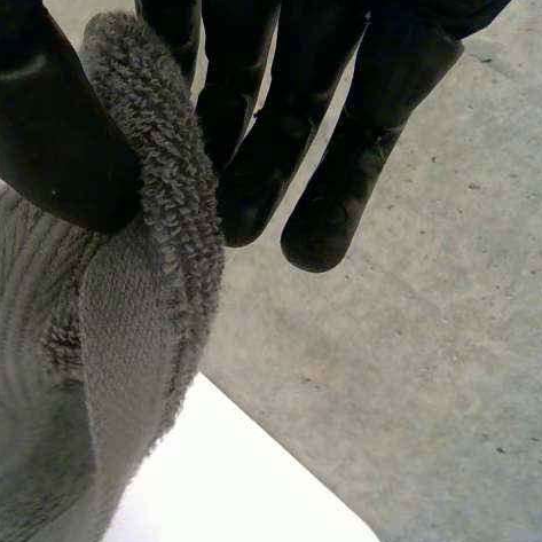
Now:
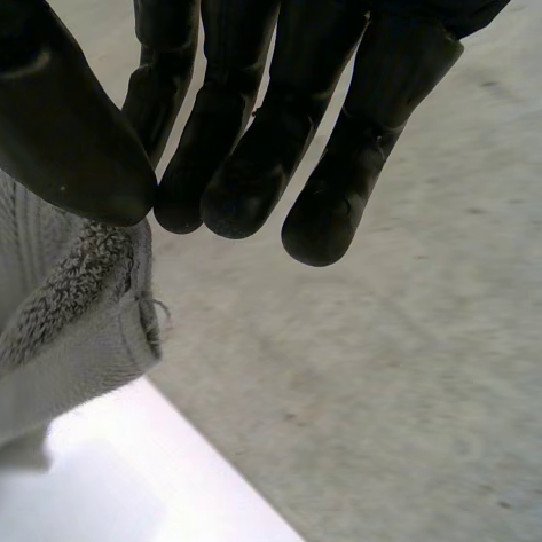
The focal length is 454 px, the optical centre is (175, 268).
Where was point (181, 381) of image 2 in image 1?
[208, 351]
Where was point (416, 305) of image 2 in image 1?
[419, 277]
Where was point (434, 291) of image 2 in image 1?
[436, 263]
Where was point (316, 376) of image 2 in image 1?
[329, 343]
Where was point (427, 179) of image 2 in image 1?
[428, 158]
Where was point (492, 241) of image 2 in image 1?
[490, 214]
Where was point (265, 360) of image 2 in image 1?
[282, 330]
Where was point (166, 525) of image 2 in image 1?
[199, 477]
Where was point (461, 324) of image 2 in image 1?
[461, 293]
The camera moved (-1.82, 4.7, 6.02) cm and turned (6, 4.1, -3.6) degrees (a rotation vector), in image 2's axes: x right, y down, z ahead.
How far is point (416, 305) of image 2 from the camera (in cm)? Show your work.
In image 1: (419, 277)
Lens distortion: small
Without the rotation = (419, 277) rotated by (-6, -4.1, 3.6) degrees = (378, 338)
Disparity in x = 378 − 416 = -38 px
Pixels from centre = 378 − 175 = 203 px
Depth = (focal length × move right − pixels from centre × move ahead) / disparity = (454 × (-1.82) − 203 × 6.02) / (-38) = (-826.28 − 1222.06) / (-38) = -2048.34 / (-38) = 53.9 cm
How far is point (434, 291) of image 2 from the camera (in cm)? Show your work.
In image 1: (436, 263)
Lens distortion: small
Without the rotation = (436, 263) rotated by (-6, -4.1, 3.6) degrees = (394, 325)
Disparity in x = 394 − 434 = -40 px
Pixels from centre = 394 − 175 = 219 px
Depth = (focal length × move right − pixels from centre × move ahead) / disparity = (454 × (-1.82) − 219 × 6.02) / (-40) = (-826.28 − 1318.38) / (-40) = -2144.66 / (-40) = 53.6 cm
